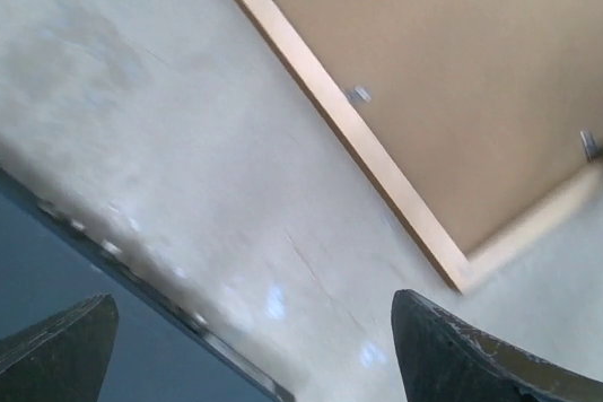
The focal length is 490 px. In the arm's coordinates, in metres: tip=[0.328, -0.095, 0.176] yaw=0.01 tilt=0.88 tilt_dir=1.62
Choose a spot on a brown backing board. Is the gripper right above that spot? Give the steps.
Brown backing board: pixel (506, 46)
Where the gripper would land: (279, 273)
Gap right in the image ≈ 0.143 m
Gap up in the image ≈ 0.143 m
Image right, in the arm's axes = (cos(yaw), sin(yaw)) = (cos(0.01), sin(0.01)) = (1.000, 0.010)
Image up, in the arm's axes = (-sin(yaw), cos(yaw)) = (-0.010, 1.000)
Move = gap right * image right + gap up * image up = 0.143 * (1.000, 0.010) + 0.143 * (-0.010, 1.000) = (0.142, 0.144) m
Target = tip + move = (0.328, -0.095) + (0.142, 0.144) = (0.470, 0.049) m
Length of the move = sqrt(0.142^2 + 0.144^2) = 0.202 m
Lined up (within 0.02 m)? 0.202 >= 0.02, so no
